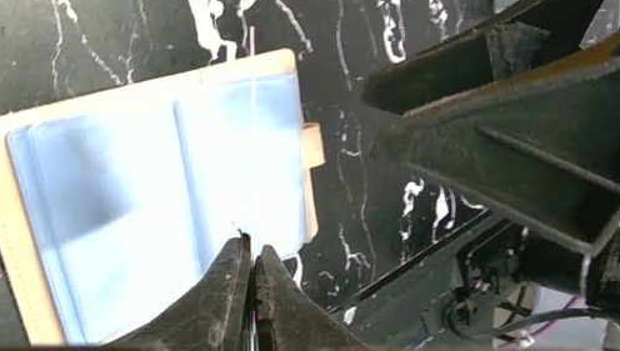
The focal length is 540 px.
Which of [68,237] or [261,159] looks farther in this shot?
[261,159]

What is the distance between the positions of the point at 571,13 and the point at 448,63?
51 mm

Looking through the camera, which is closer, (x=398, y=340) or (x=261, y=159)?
(x=261, y=159)

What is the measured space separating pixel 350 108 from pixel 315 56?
4.1 centimetres

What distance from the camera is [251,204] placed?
0.26m

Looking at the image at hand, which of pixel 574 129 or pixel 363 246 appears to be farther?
pixel 363 246

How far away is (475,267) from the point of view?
0.45 meters

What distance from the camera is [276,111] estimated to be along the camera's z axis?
0.26m

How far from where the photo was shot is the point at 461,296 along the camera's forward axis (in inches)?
17.48

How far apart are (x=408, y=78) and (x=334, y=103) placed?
0.08 meters

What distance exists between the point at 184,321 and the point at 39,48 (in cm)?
15.4

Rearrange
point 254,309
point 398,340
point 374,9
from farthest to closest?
1. point 398,340
2. point 374,9
3. point 254,309

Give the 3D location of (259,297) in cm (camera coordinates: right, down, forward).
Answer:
(-0.9, 2.3, 10.0)

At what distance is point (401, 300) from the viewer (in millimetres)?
391

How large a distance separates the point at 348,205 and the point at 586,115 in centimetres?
17.2

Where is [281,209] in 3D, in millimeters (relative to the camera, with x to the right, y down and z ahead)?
(-15, 17, 274)

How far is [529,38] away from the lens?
23.2cm

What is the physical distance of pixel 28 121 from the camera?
193 millimetres

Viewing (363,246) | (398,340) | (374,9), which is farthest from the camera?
(398,340)

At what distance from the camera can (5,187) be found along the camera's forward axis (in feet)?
0.62

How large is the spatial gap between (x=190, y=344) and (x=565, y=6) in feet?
0.70

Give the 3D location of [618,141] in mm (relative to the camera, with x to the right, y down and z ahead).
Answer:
(97, -11, 180)

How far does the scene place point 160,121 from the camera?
9.01 inches
